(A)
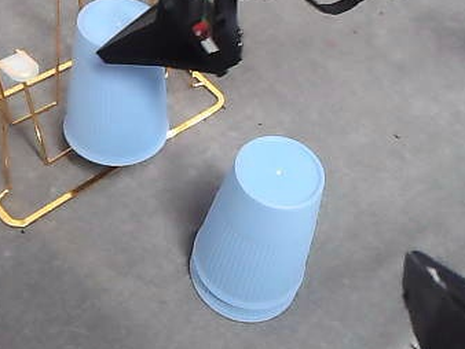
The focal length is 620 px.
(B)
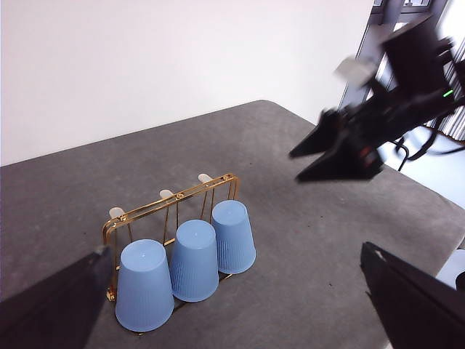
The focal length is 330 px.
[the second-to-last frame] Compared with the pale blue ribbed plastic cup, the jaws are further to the right in the image.
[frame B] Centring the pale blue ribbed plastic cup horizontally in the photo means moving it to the right.
